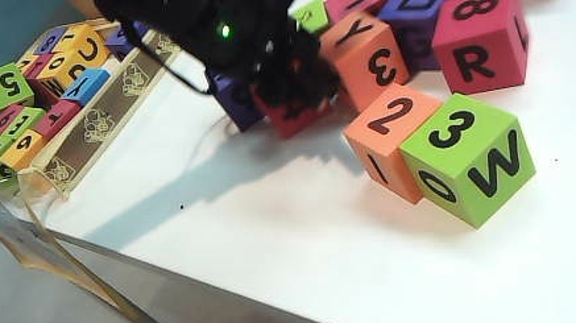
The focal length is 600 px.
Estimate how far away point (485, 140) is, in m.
0.34
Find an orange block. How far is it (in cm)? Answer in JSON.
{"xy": [396, 123], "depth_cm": 38.4}
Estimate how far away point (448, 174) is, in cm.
33.6
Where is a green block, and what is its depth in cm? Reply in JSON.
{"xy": [465, 157], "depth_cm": 33.7}
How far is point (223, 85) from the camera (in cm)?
53.9
